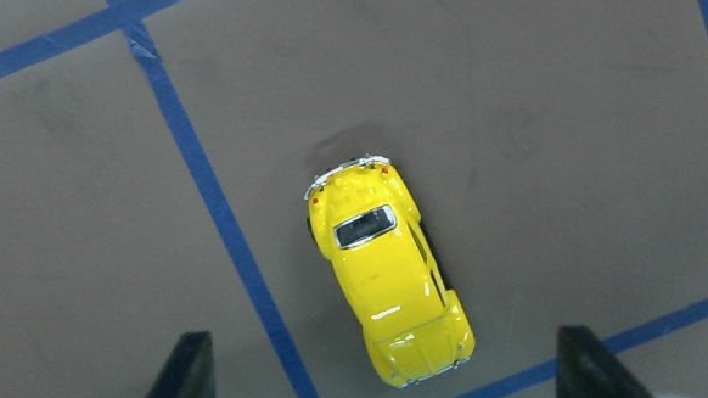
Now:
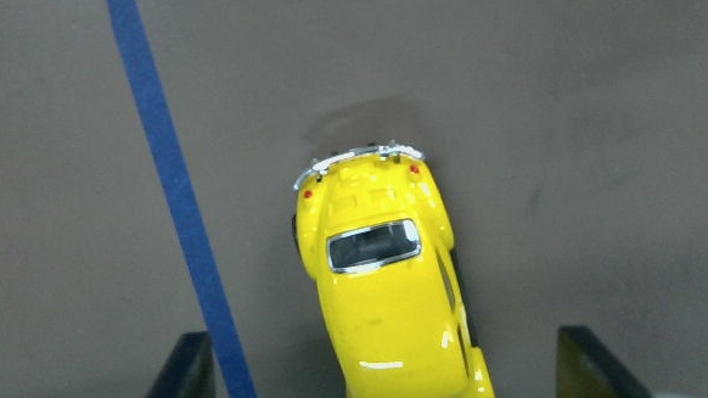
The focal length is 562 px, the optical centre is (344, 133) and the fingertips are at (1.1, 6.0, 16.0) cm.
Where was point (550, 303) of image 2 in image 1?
[496, 249]
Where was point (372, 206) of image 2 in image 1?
[361, 200]
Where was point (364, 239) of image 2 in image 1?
[358, 223]
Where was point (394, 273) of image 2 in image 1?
[382, 242]
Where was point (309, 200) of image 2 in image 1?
[317, 204]
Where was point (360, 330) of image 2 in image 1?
[365, 283]
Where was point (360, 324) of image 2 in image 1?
[364, 279]
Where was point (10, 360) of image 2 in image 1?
[113, 363]
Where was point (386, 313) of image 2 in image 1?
[380, 269]
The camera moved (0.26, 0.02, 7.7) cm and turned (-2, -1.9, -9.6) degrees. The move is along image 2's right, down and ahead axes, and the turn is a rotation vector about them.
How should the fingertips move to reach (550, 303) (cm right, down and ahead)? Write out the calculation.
In image 1: (496, 249)
Lens distortion: small
Without the rotation = (496, 249) rotated by (2, 1.9, 9.6) degrees = (495, 255)
Parallax in x = 495 - 550 = -55 px
Pixels from centre = 495 - 344 = 151 px
Depth = (focal length · move right - pixels from centre · move ahead) / parallax = (562 · 0.26 - 151 · 7.7) / (-55) = (146.12 - 1162.7) / (-55) = -1016.58 / (-55) = 18.5 cm
Right of the camera = (x - centre x) · depth / focal length = (550 - 344) · 18.5 / 562 = 6.8 cm
Down from the camera = (y - centre y) · depth / focal length = (303 - 133) · 18.5 / 562 = 5.6 cm
From the fingertips = (right, down, depth) - fingertips = (6.8, 5.6, 18.5) - (1.1, 6.0, 16.0) = (5.7, -0.4, 2.5) cm
Would the fingertips close on that exact spot? no
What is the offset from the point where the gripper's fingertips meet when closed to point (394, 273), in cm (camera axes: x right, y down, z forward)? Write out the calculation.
In image 1: (382, 242)
Lens distortion: small
Without the rotation = (382, 242) rotated by (2, 1.9, 9.6) degrees = (383, 228)
Parallax in y = 228 - 273 = -45 px
Pixels from centre = 228 - 133 = 95 px
Depth = (focal length · move down - pixels from centre · move ahead) / parallax = (562 · 0.02 - 95 · 7.7) / (-45) = (11.24 - 731.5) / (-45) = -720.26 / (-45) = 16.0 cm
Right of the camera = (x - centre x) · depth / focal length = (394 - 344) · 16.0 / 562 = 1.4 cm
Down from the camera = (y - centre y) · depth / focal length = (273 - 133) · 16.0 / 562 = 4.0 cm
From the fingertips = (right, down, depth) - fingertips = (1.4, 4.0, 16.0) - (1.1, 6.0, 16.0) = (0.3, -2.0, 0.0) cm
Would the fingertips close on that exact spot? no
